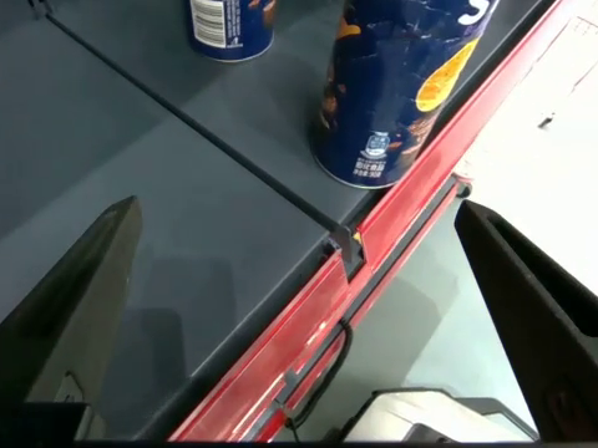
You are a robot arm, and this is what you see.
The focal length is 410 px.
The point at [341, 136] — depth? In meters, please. 0.226 meters
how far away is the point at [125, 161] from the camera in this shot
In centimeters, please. 25.1 centimeters
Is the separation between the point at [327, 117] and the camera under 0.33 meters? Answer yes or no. yes
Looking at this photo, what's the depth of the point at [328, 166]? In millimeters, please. 251 millimeters
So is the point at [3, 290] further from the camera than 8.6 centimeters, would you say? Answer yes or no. yes
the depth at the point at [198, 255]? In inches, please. 8.8 inches
